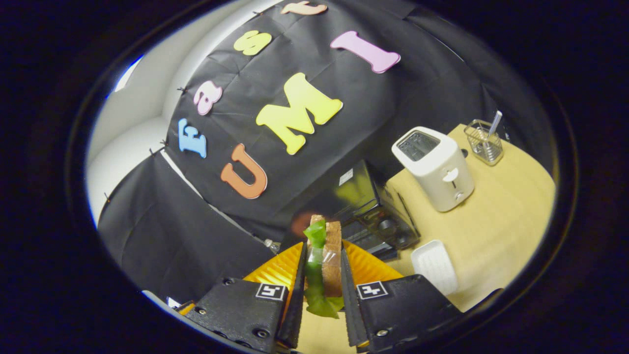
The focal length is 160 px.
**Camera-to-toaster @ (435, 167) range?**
246 millimetres

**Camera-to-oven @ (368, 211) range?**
252 millimetres

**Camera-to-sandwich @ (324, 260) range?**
112 millimetres

